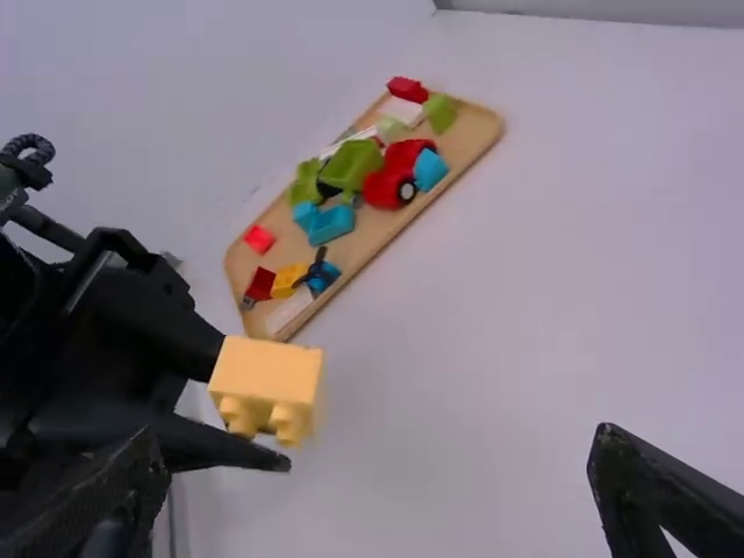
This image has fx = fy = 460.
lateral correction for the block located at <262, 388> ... Left.
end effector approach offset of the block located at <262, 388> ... 3.9 cm.
